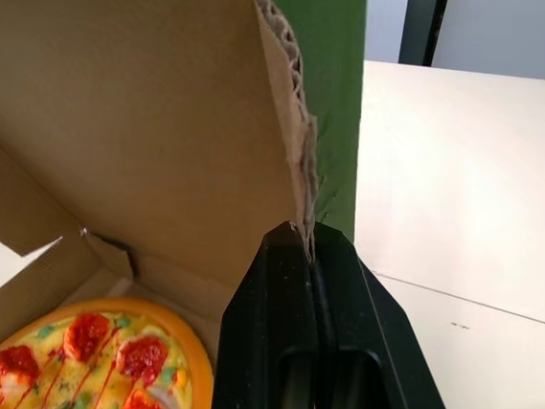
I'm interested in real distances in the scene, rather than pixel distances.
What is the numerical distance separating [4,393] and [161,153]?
192 millimetres

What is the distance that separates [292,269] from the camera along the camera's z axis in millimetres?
71

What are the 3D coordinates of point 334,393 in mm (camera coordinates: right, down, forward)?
(10, 31, 62)

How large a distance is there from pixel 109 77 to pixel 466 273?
0.974 feet

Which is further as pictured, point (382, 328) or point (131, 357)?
point (131, 357)

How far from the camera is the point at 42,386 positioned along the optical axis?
0.22 m

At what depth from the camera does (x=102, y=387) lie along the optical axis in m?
0.22

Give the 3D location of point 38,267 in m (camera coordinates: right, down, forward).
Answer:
(-0.174, 0.047, 0.275)

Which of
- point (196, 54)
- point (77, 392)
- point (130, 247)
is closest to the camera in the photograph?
point (196, 54)

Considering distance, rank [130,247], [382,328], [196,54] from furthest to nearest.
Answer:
[130,247] > [196,54] > [382,328]

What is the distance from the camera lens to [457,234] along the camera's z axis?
0.34 meters

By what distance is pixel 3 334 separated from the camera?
0.26 meters

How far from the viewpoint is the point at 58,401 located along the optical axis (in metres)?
0.22

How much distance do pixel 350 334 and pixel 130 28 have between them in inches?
3.62

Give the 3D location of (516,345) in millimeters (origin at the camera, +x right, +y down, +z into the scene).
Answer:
(170, 98, 260)

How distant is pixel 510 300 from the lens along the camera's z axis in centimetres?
28.4

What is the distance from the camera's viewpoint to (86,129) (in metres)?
0.16

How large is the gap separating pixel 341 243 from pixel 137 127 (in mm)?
97

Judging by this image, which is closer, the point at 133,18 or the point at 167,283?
the point at 133,18

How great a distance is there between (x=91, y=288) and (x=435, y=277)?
280mm

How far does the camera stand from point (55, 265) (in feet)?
0.93

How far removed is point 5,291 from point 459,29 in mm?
916

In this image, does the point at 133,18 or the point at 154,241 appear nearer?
the point at 133,18
